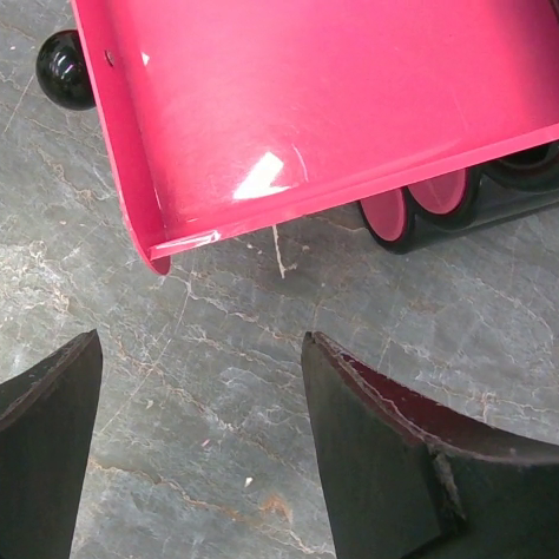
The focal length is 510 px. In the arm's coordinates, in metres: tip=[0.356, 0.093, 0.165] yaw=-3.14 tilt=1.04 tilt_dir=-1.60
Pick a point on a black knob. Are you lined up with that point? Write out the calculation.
Black knob: at (60, 65)
Spot straight below the gripper: (186, 352)
Offset right in the image ≈ -0.053 m
Offset up in the image ≈ 0.108 m
Image right, in the arm's axes = (cos(yaw), sin(yaw)) = (cos(-3.14), sin(-3.14)) = (-1.000, -0.002)
Image up, in the arm's axes = (-sin(yaw), cos(yaw)) = (0.002, -1.000)
Move = offset right × image right + offset up × image up = -0.053 × (-1.000, -0.002) + 0.108 × (0.002, -1.000) = (0.053, -0.108) m
New position = tip + move = (0.356, 0.093) + (0.053, -0.108) = (0.409, -0.015) m
Length of the move = √(0.053² + (-0.108)²) = 0.120 m
Lined up (within 0.02 m)? 0.120 ≥ 0.02, so no
